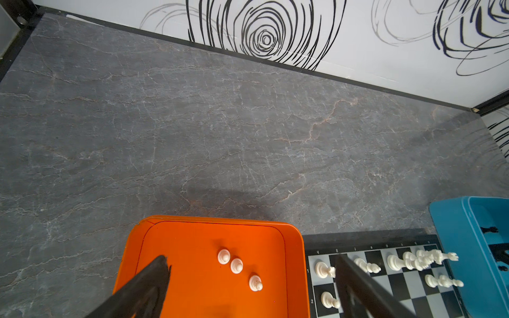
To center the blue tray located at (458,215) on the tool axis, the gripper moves 36.6 cm to the right and 13.1 cm down.
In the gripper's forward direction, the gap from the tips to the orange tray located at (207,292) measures 6.3 cm.
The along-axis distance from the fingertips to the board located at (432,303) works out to 8.5 cm.
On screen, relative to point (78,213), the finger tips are lower.
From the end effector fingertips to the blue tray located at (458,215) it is 42.6 cm.
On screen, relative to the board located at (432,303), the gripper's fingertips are higher.
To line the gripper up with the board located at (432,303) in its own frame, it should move 27.2 cm to the right and 20.9 cm down.
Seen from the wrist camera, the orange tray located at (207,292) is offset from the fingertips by 5.2 cm to the left.
